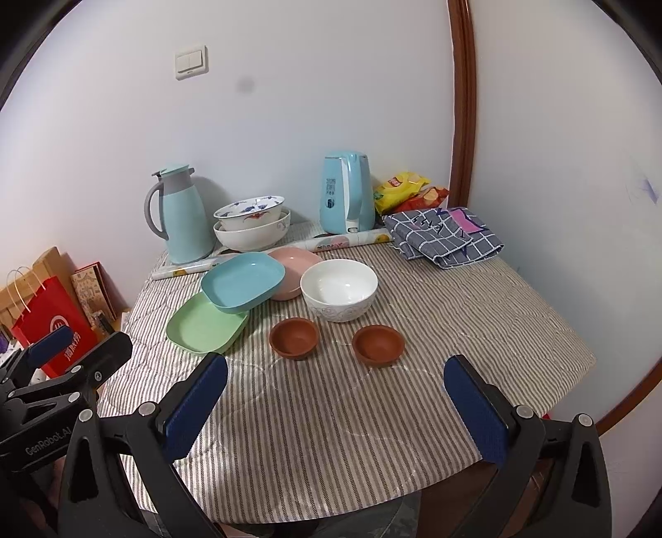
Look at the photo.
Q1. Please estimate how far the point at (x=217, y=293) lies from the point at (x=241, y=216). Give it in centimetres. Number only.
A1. 18.1

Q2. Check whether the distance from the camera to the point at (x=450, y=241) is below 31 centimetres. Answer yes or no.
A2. No.

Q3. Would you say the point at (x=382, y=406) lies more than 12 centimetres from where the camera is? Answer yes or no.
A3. Yes.

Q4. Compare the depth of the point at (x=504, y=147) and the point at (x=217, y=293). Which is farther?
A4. point at (x=504, y=147)

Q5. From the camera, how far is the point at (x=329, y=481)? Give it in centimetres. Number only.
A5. 21.6

